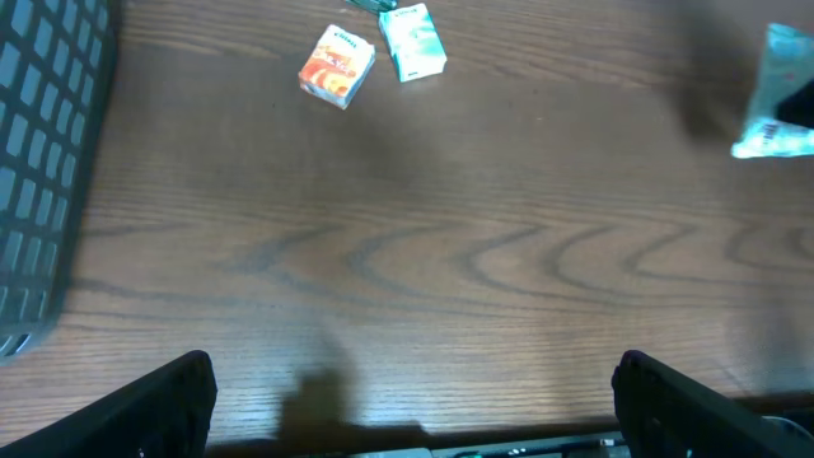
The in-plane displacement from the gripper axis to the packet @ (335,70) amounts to 7.5 cm left and 3.4 cm up.
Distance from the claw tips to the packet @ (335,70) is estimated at 38.0 cm.
